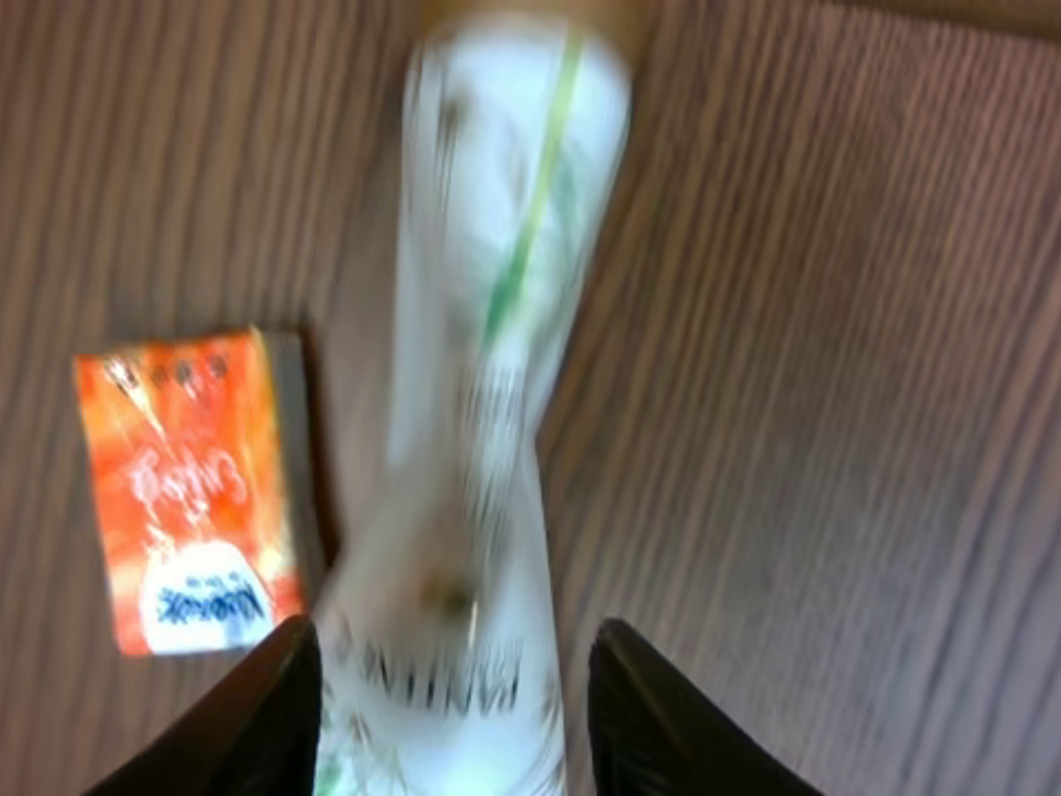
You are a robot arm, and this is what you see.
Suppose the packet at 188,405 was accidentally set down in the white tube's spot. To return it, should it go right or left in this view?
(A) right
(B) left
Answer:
(B) left
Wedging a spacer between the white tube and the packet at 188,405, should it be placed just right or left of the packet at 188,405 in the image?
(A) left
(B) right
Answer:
(B) right
